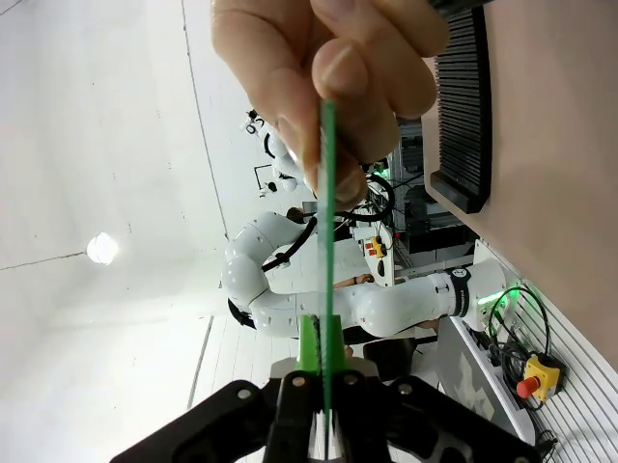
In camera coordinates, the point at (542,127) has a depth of 0.4 meters.
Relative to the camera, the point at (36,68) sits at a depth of 3.5 meters.
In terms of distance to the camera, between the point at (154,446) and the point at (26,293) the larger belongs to the point at (26,293).
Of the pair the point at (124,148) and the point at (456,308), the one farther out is the point at (124,148).
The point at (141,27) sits 3.7 meters from the camera.
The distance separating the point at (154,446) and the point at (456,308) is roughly 0.8 meters.
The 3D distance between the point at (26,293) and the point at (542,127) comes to 5.9 meters.
